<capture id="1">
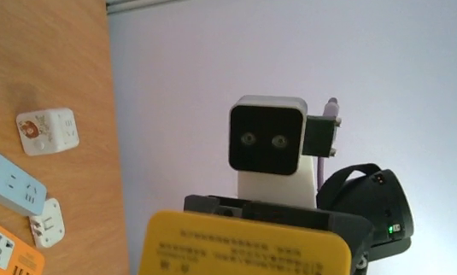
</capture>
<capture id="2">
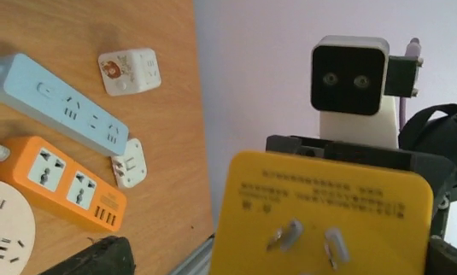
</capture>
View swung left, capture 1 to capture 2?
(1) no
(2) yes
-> (2)
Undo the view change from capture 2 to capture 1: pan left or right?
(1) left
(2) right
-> (1)
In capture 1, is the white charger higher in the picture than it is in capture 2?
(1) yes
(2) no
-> (2)
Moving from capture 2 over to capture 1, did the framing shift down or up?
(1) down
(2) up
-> (2)
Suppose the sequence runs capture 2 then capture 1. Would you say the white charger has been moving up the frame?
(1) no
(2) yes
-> (1)
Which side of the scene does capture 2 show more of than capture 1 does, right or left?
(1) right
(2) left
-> (2)
